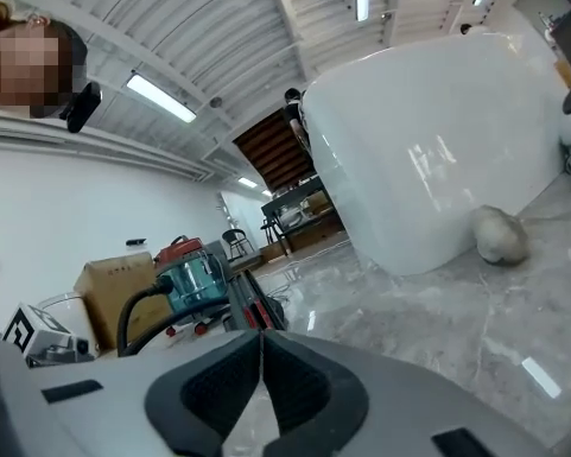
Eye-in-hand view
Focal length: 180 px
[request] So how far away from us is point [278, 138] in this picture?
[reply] Maybe 4.063 metres.
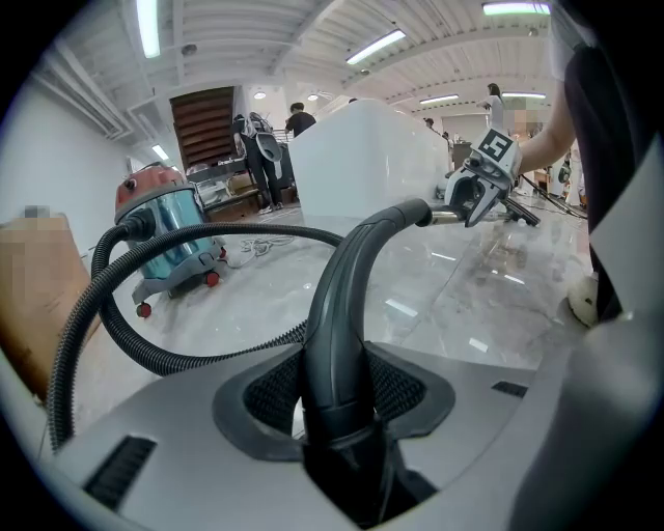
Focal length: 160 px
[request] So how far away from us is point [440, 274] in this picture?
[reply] Maybe 0.291 metres.
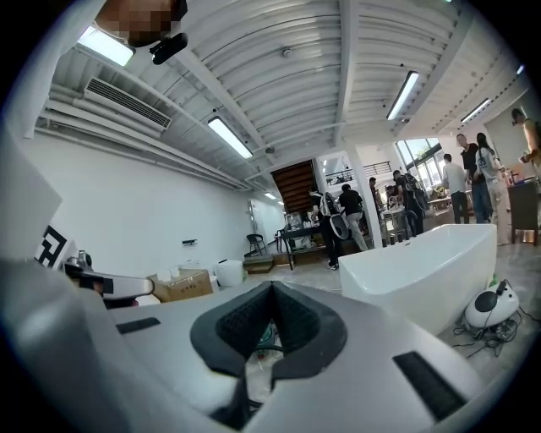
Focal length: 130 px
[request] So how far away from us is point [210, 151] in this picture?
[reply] Maybe 2.497 metres.
